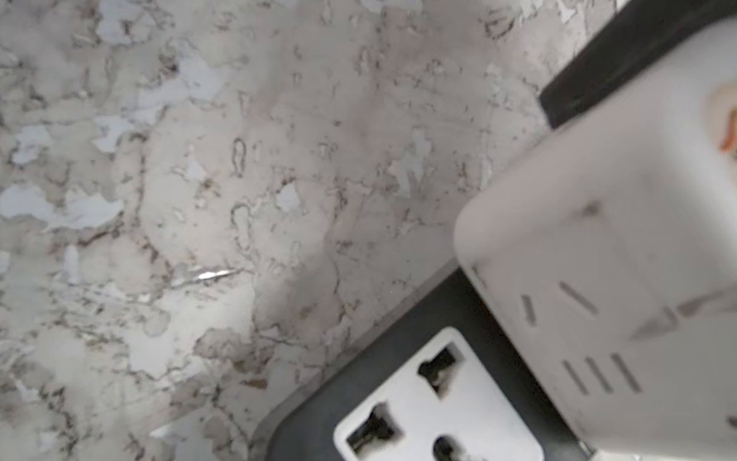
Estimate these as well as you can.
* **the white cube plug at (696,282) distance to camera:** 7.2 cm.
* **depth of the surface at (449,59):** 16.5 cm.
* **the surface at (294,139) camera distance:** 14.4 cm.
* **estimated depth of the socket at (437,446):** 11.4 cm.
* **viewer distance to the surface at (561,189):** 8.4 cm.
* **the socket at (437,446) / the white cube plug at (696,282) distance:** 6.2 cm.
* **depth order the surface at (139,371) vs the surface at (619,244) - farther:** The surface at (139,371).
